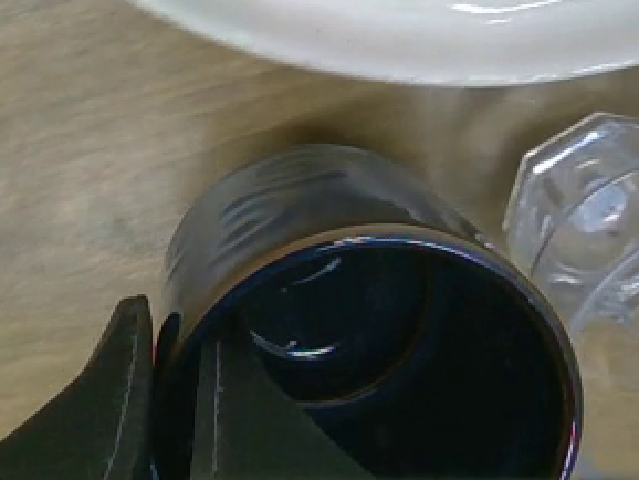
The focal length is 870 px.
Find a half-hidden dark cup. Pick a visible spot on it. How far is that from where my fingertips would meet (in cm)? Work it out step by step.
Where the fingertips would meet: pixel (187, 325), depth ≈ 14.9 cm
Half-hidden dark cup: pixel (425, 355), depth ≈ 17.5 cm
Ahead = object depth - fingertip depth = 17.5 - 14.9 = 2.6 cm
Right of the fingertips ≈ 4.7 cm
Down from the fingertips ≈ 0.9 cm
Total distance = √(ahead² + right² + down²) = √(2.6² + 4.7² + 0.9²) = 5.4 cm
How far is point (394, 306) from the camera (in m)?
0.18
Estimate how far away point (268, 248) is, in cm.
12.7
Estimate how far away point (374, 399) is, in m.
0.18
